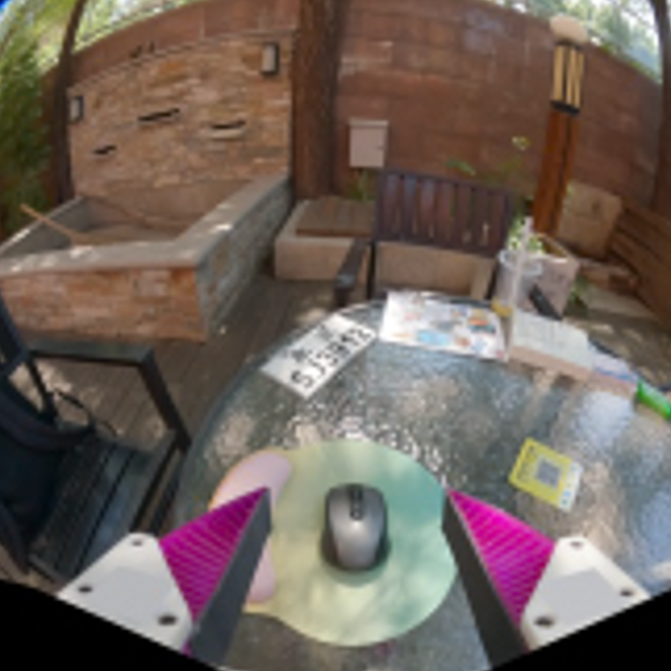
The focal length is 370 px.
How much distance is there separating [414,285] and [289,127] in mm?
1768

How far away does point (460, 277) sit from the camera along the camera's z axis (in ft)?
7.440

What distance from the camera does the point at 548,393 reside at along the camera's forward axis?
0.474 m

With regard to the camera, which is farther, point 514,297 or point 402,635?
point 514,297

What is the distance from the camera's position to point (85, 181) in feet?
9.838

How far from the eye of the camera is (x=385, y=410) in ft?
1.470

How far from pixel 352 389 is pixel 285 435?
112 mm

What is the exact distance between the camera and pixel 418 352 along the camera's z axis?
547 millimetres

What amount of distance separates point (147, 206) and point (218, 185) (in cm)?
83.4

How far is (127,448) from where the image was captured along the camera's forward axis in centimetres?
71.8

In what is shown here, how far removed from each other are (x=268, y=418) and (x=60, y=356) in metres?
0.636

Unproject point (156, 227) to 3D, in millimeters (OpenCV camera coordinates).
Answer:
(-1831, -1127, 3288)

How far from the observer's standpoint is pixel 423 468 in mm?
374

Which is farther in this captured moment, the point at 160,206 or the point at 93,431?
the point at 160,206

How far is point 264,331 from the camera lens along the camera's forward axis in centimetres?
184.4

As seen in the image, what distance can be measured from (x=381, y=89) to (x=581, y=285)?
92.97 inches

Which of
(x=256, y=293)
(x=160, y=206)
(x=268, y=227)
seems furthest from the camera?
(x=160, y=206)

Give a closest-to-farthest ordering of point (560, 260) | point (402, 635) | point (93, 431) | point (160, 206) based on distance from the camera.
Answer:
1. point (402, 635)
2. point (93, 431)
3. point (560, 260)
4. point (160, 206)

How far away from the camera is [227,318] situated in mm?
1927

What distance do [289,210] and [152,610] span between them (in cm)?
318.2

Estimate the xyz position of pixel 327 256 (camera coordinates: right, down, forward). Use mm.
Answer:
(-54, -494, 2236)

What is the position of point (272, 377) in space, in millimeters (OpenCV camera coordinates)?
(-85, 56, 490)

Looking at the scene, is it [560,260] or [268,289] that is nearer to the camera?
[560,260]
